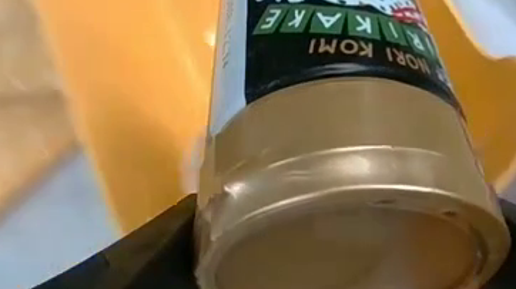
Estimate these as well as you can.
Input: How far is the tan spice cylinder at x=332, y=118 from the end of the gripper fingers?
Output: Roughly 39 millimeters.
